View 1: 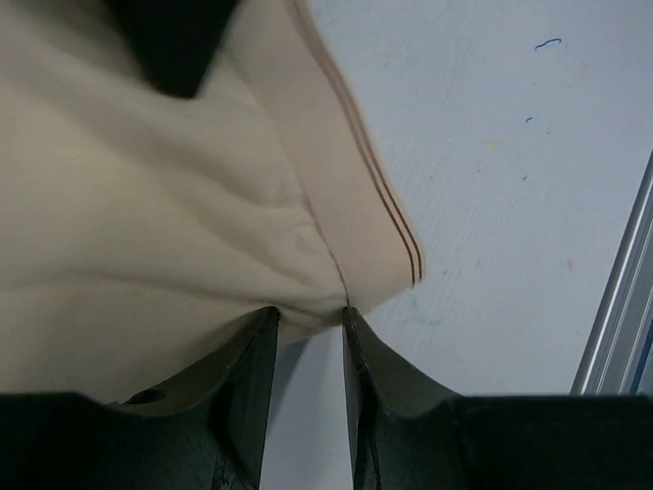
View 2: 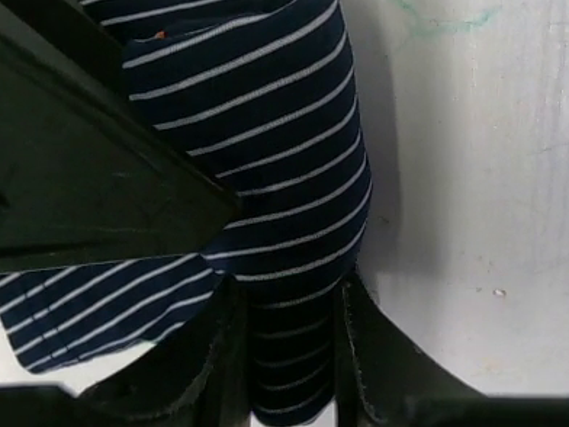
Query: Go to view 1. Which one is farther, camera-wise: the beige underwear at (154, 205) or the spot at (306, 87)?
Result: The spot at (306, 87)
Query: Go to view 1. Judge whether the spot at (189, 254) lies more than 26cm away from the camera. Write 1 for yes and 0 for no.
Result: 0
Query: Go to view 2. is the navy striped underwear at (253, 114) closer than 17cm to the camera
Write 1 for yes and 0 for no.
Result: 1
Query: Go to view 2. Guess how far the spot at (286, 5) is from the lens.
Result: 10.9cm
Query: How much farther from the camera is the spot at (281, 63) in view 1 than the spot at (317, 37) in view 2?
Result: 3.5cm
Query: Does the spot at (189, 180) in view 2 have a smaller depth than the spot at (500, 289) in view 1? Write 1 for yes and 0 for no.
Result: 1
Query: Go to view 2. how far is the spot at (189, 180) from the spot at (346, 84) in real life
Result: 4.1cm
